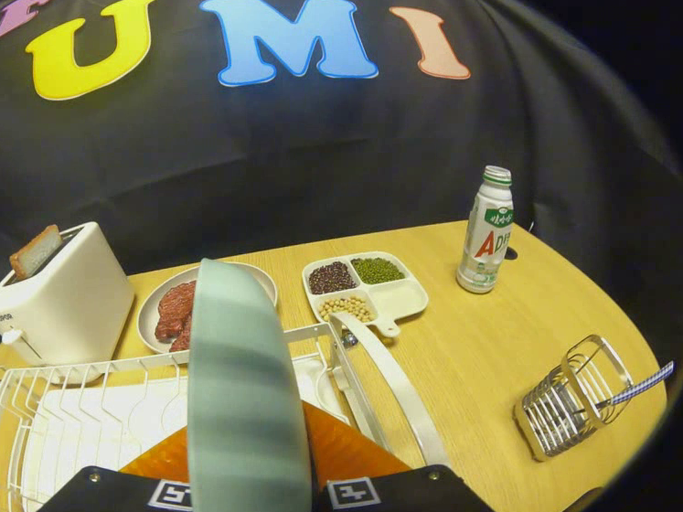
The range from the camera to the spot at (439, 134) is 27 in.
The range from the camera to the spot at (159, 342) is 13 in.
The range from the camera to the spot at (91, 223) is 13 in.
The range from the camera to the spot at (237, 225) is 24 in.
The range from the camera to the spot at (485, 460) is 8 in.
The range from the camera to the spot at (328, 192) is 26 in.
